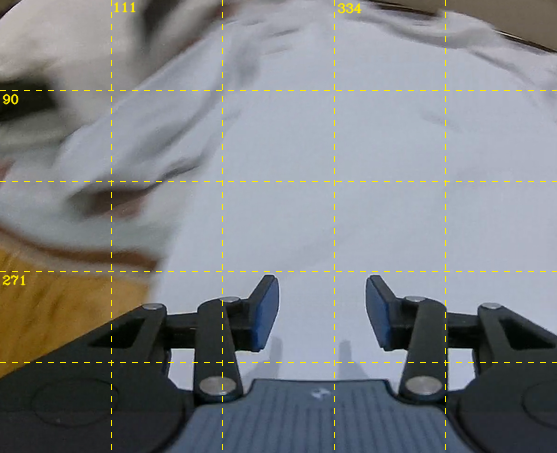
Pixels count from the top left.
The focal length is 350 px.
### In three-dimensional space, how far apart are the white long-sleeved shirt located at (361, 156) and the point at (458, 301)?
17.3cm

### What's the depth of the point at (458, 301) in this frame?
27.0cm

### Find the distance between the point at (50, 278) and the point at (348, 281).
29.4cm

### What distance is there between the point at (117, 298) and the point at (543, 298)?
40.0cm

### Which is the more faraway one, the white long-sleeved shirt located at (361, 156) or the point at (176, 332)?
the white long-sleeved shirt located at (361, 156)

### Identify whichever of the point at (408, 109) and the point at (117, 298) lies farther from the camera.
the point at (408, 109)

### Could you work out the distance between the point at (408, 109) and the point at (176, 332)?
37.9cm

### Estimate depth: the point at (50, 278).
30.6cm

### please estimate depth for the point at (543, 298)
26.2cm

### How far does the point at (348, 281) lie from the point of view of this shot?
28.4cm

